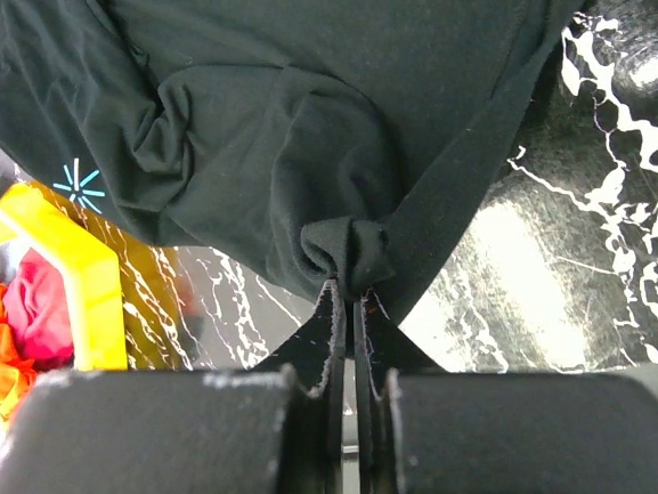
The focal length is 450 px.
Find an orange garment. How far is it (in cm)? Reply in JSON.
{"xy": [10, 373], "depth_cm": 51.1}
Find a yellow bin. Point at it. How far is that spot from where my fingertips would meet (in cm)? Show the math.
Where the fingertips would meet: pixel (350, 293), depth ≈ 14.9 cm
Yellow bin: pixel (86, 264), depth ≈ 46.2 cm
Ahead = object depth - fingertip depth = 46.2 - 14.9 = 31.3 cm
Right of the fingertips ≈ -27.9 cm
Down from the fingertips ≈ 1.1 cm
Total distance = √(ahead² + right² + down²) = √(31.3² + (-27.9)² + 1.1²) = 41.9 cm
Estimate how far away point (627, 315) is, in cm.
21.6
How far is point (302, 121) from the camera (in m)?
0.254
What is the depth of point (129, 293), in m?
0.514
